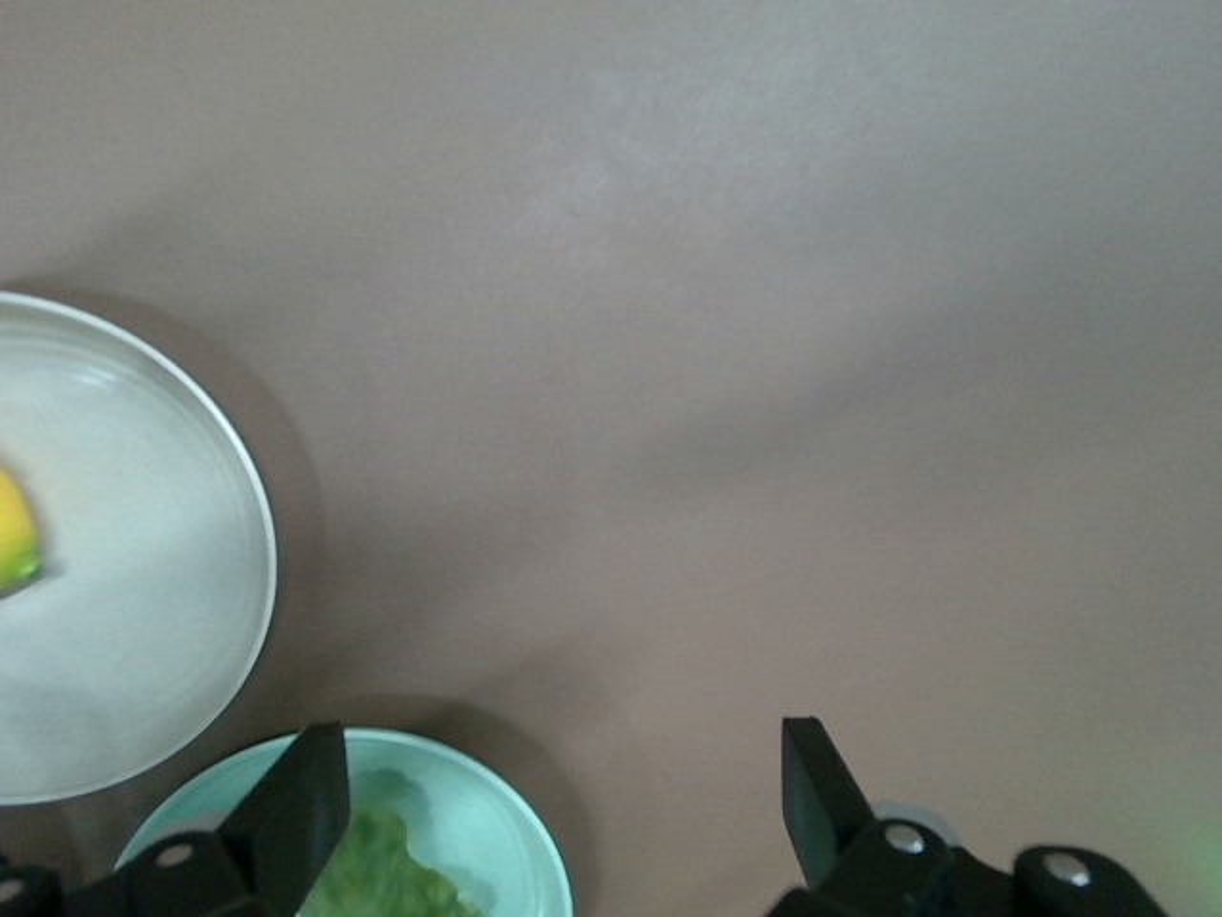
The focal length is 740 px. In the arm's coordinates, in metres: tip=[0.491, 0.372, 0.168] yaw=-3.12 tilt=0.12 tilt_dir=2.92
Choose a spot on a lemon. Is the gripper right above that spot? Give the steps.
Lemon: at (20, 539)
Going straight down, the gripper lands at: (545, 544)
Gap right in the picture ≈ -0.209 m
Gap up in the picture ≈ 0.013 m
Picture right, in the arm's axes = (cos(yaw), sin(yaw)) = (cos(-3.12), sin(-3.12)) = (-1.000, -0.022)
Picture up, in the arm's axes = (-sin(yaw), cos(yaw)) = (0.022, -1.000)
Move = gap right · picture right + gap up · picture up = -0.209 · (-1.000, -0.022) + 0.013 · (0.022, -1.000) = (0.209, -0.008) m
New position = tip + move = (0.491, 0.372) + (0.209, -0.008) = (0.700, 0.364) m
Length of the move = √(0.209² + (-0.008)²) = 0.209 m
Lined up (within 0.02 m)? 0.209 ≥ 0.02, so no
